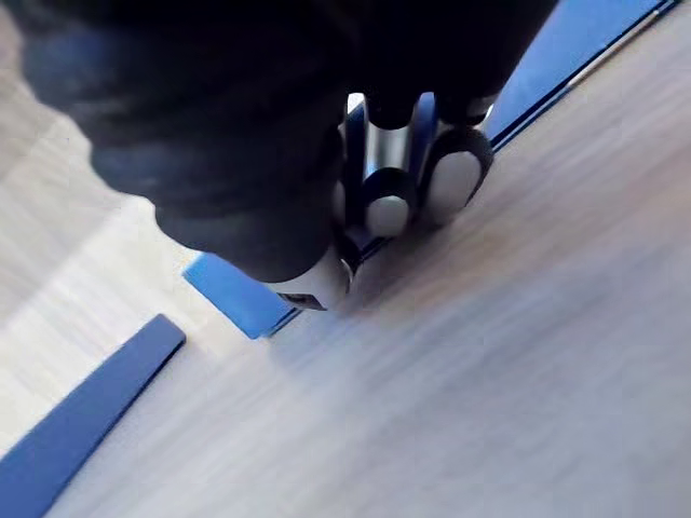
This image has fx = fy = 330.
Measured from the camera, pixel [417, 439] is 2.6 inches away.
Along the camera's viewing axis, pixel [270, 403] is 4.9 inches out.
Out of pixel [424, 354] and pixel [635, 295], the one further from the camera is pixel [424, 354].
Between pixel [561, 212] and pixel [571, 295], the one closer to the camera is pixel [571, 295].
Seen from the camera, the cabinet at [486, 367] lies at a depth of 2.6 inches.
